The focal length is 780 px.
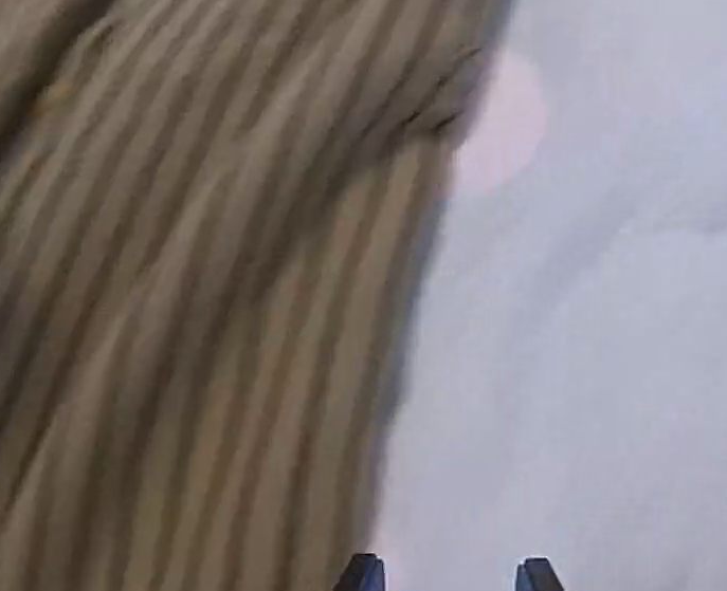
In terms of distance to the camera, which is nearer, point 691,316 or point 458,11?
point 691,316

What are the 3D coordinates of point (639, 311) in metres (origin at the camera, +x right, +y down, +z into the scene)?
(0.078, 0.004, 0.213)

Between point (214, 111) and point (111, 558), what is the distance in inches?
5.62

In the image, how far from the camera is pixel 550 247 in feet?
0.737

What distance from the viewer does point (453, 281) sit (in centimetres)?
22.4

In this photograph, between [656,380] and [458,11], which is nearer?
[656,380]

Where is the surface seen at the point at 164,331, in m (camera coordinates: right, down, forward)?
(-0.057, 0.010, 0.217)

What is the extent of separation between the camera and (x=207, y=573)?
0.630ft

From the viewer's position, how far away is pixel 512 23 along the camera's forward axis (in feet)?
0.866

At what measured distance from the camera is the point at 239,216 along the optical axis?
232 millimetres

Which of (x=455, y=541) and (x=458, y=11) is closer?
(x=455, y=541)

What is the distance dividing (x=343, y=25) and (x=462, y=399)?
0.446ft

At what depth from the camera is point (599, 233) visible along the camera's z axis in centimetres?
22.5

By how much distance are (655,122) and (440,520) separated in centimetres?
14.5

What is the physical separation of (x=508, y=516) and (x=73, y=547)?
118 mm

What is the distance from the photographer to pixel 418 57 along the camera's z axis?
0.248m

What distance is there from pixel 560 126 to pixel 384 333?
0.091m

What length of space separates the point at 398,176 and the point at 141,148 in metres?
0.086

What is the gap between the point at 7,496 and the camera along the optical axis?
0.207 metres

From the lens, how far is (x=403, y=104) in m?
0.240

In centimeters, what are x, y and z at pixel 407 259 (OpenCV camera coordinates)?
(1.3, -1.0, 22.4)
